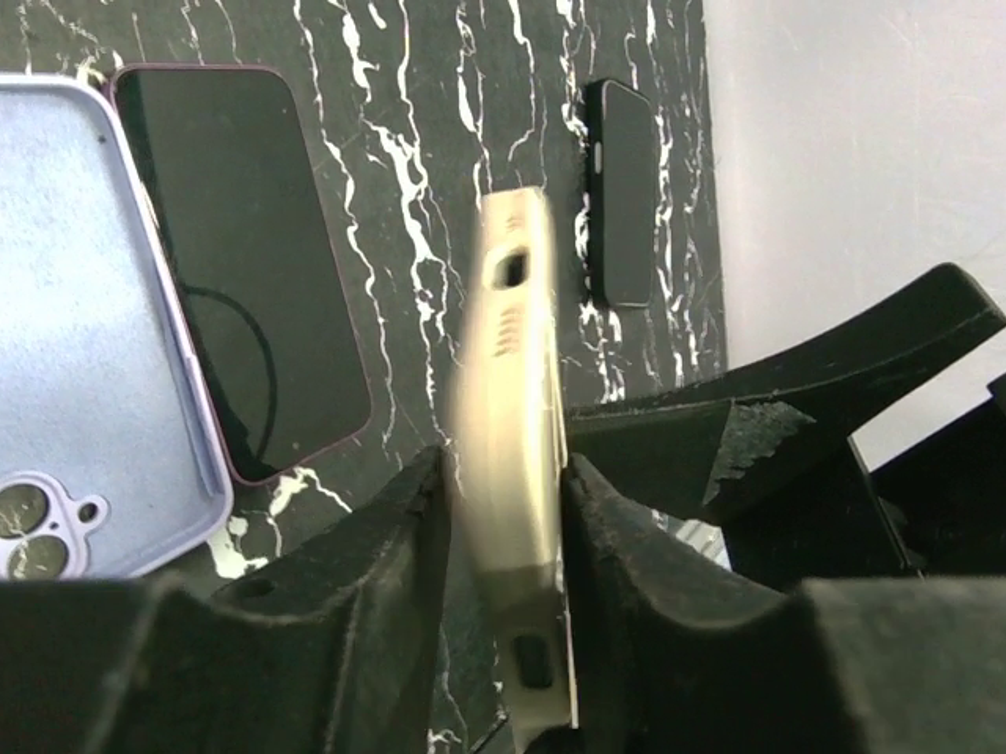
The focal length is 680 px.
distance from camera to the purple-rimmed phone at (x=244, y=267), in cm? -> 24.9 cm
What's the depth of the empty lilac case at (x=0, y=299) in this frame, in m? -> 0.190 m
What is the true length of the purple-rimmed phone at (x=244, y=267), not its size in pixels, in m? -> 0.146 m
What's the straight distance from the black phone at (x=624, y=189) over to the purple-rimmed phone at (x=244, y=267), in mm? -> 289 mm
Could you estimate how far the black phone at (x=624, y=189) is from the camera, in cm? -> 46.1 cm
